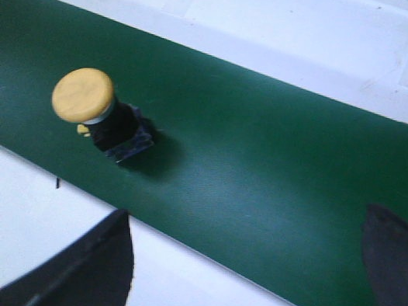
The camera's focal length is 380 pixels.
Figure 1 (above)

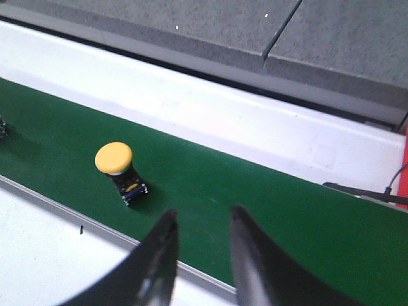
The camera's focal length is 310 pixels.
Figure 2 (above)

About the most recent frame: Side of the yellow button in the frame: left.
